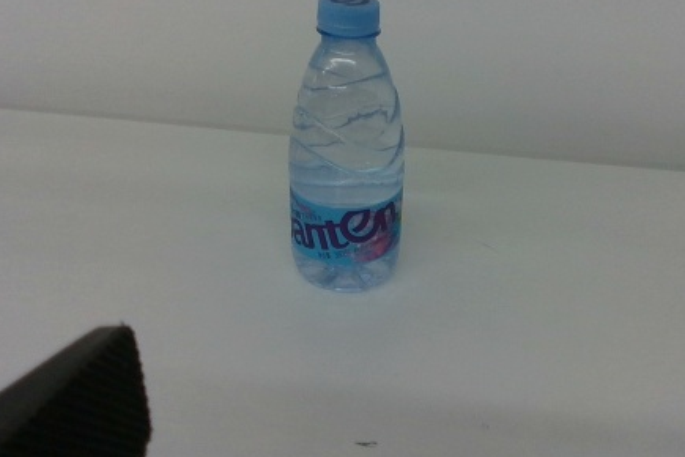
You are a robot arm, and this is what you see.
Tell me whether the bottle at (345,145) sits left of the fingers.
Yes.

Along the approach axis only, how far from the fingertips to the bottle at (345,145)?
About 24.4cm.

